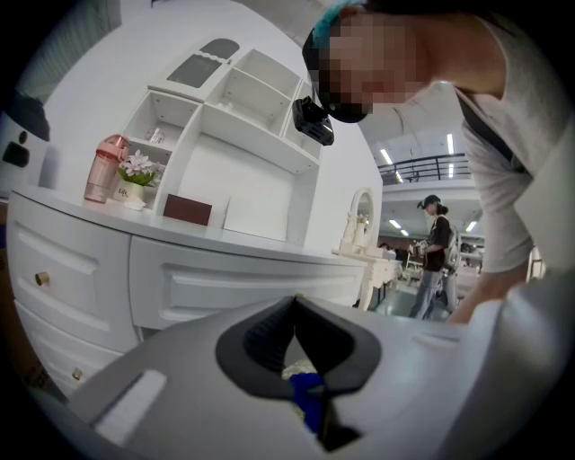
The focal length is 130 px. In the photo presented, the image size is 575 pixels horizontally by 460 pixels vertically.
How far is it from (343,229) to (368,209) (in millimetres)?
653

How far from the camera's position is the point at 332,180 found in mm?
1179

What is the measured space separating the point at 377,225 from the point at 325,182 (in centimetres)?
127.3

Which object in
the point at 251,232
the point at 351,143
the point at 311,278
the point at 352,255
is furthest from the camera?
the point at 351,143

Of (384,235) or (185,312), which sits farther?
(384,235)

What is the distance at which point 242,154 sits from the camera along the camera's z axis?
0.734m

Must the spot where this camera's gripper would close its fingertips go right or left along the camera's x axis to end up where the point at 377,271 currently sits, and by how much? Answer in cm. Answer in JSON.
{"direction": "right", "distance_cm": 69.6}

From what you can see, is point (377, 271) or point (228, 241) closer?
point (228, 241)

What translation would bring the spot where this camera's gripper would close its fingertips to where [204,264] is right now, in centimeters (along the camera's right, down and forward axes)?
(-13.2, -0.7, 6.2)

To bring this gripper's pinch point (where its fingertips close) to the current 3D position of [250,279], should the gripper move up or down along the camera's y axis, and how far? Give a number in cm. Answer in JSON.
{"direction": "down", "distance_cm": 2.6}

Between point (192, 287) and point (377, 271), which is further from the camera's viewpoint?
point (377, 271)

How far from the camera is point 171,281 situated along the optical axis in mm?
147

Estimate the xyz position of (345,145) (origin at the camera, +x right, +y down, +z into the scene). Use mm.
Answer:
(597, -946, 1281)

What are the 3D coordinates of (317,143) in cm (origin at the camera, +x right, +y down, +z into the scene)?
(18.1, -60.4, 81.5)

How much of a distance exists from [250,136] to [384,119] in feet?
18.510

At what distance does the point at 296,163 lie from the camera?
799mm

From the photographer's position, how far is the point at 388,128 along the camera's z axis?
354.8 cm

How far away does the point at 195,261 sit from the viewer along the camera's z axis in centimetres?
16.5

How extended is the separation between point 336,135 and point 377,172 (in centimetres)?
113.4

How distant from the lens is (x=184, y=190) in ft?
1.895

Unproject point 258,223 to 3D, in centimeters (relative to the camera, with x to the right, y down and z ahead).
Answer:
(-19.5, -5.3, 79.6)

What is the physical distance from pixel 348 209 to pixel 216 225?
1247 millimetres

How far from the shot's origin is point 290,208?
929mm

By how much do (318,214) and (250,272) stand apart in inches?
37.70

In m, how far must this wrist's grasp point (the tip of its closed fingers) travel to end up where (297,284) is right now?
0.172

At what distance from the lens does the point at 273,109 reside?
0.695 m

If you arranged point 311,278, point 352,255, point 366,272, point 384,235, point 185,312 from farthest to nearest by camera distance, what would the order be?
point 384,235
point 352,255
point 366,272
point 311,278
point 185,312
